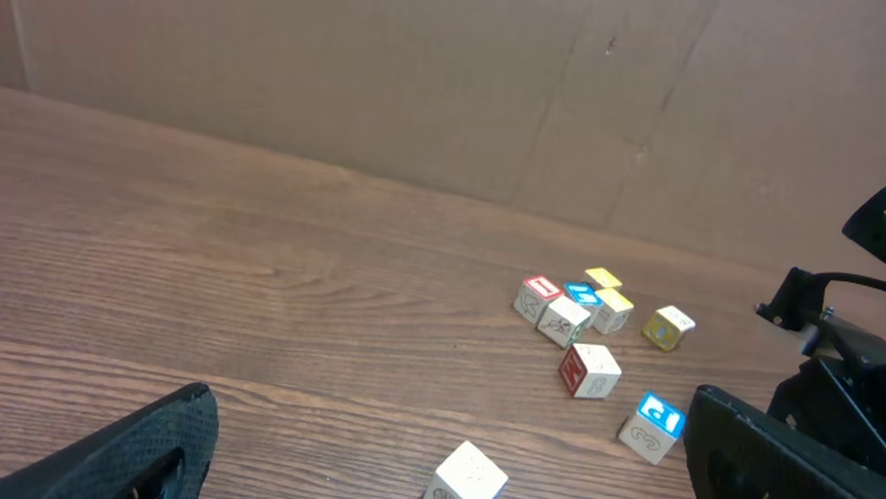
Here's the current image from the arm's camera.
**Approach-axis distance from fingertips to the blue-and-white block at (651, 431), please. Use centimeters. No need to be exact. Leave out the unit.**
15

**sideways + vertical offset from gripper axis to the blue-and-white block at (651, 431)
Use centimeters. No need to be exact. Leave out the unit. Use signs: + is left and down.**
[-14, 17]

